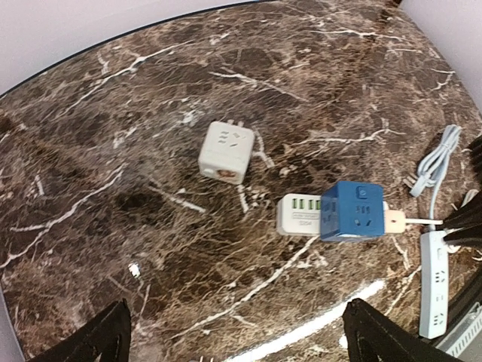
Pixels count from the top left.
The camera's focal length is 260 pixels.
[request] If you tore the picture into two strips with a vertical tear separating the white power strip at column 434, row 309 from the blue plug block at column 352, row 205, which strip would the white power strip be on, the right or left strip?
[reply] right
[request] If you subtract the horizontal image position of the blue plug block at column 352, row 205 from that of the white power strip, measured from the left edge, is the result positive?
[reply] yes
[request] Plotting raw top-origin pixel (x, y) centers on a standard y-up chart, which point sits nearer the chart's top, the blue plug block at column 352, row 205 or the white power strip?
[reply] the white power strip
